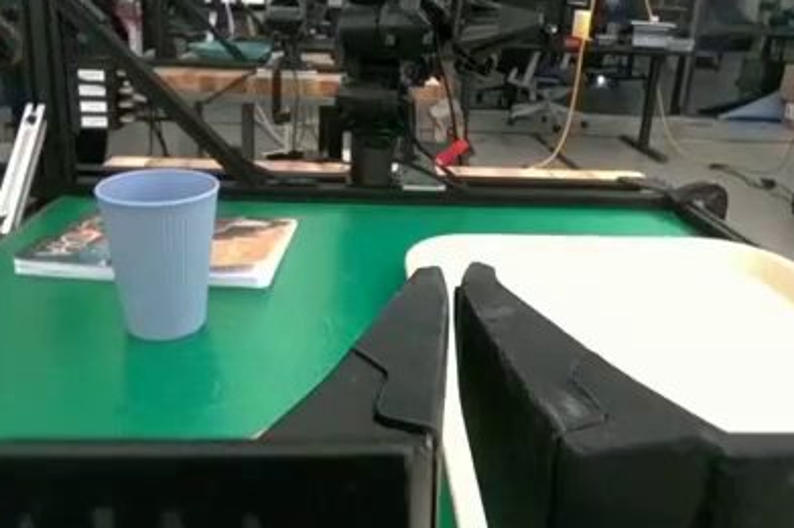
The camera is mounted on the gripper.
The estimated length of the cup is 12.3cm.
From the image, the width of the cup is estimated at 6.4cm.
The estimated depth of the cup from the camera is 47.8cm.
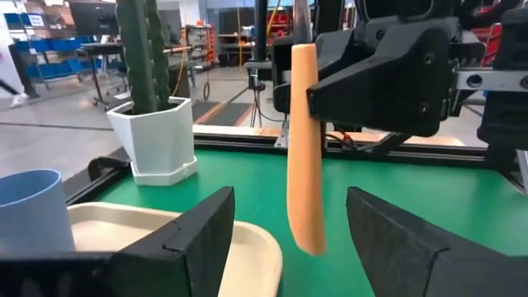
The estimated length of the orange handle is 10.3cm.
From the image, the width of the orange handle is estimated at 1.6cm.
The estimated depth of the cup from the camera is 29.5cm.
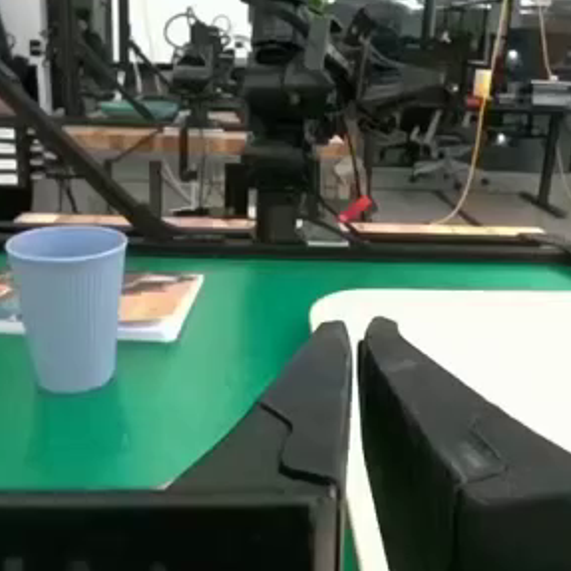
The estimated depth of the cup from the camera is 47.8cm.
